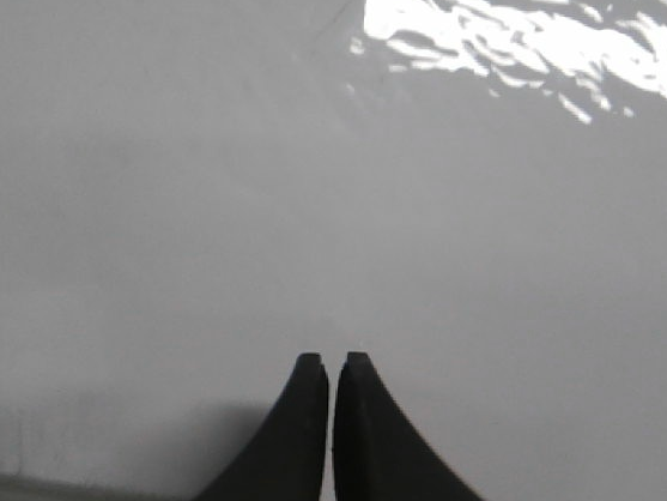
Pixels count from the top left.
What's the camera's distance to the surface at (175, 478)? I need it in inches. Reply in plain English.
Answer:
From the viewpoint of this photo, the surface at (175, 478) is 6.2 inches away.
Estimate how far from the lens the surface at (656, 411) is. I need it in inches. Reply in plain English.
Answer:
From the viewpoint of this photo, the surface at (656, 411) is 6.6 inches away.
The surface at (345, 323) vs the surface at (392, 404): how much deeper into the scene is the first? I need it in inches. Reply in plain English.
Answer:
The camera's distance to the surface at (345, 323) is greater than its distance to the surface at (392, 404) by 2.7 inches.
The surface at (345, 323) from the surface at (175, 478), distance? I need it in inches. Reply in plain English.
Answer:
A string stretched from the surface at (345, 323) to the surface at (175, 478) would measure 2.4 inches.
What's the depth of the surface at (423, 281) in this frame? I need it in inches. Reply in plain English.
Answer:
The distance between the camera and the surface at (423, 281) comes out to 6.5 inches.
Depth reading at the surface at (557, 53)? I need it in inches. Reply in plain English.
Answer:
As far as I can tell, the surface at (557, 53) is 6.8 inches from the camera.
I want to know how far the surface at (528, 258) is from the camera. I need it in inches. Reply in plain English.
Answer:
The distance between the lens and the surface at (528, 258) is 6.6 inches.
Find the distance between the surface at (557, 53) and the surface at (392, 404). I need it in inches. Reply in plain English.
Answer:
The actual distance between the surface at (557, 53) and the surface at (392, 404) is close to 5.0 inches.
